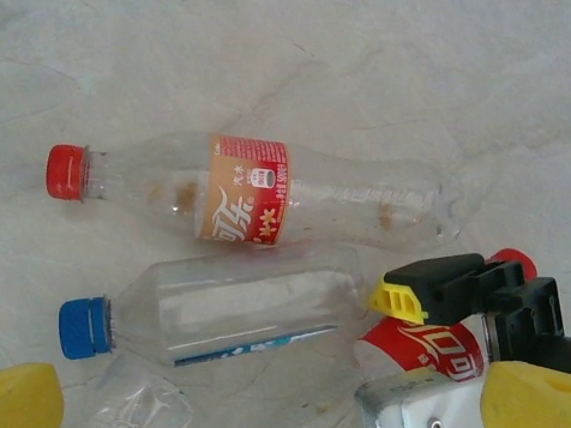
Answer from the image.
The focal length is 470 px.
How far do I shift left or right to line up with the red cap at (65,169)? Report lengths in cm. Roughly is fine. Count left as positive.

11

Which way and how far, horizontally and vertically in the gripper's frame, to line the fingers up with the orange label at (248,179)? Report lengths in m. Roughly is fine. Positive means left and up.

(0.01, -0.02)

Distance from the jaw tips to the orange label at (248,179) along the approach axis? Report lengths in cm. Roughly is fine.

16

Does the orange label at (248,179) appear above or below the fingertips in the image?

above

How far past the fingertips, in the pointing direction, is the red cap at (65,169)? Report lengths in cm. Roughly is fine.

16

